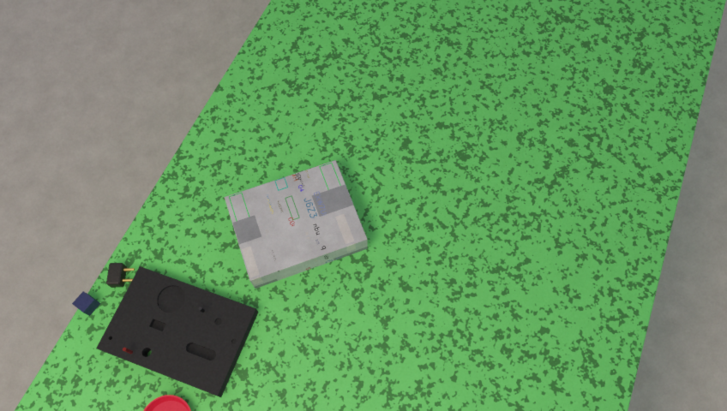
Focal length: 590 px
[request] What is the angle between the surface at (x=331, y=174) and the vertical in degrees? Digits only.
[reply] 90
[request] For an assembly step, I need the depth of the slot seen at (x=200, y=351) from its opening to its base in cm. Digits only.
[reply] 1.2
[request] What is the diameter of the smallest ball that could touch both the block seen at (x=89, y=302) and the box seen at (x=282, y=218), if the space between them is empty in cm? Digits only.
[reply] 25.4
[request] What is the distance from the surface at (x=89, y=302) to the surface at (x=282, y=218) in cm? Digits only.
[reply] 34.6
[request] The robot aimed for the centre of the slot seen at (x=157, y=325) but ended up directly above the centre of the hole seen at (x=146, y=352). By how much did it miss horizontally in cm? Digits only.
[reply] 4.5
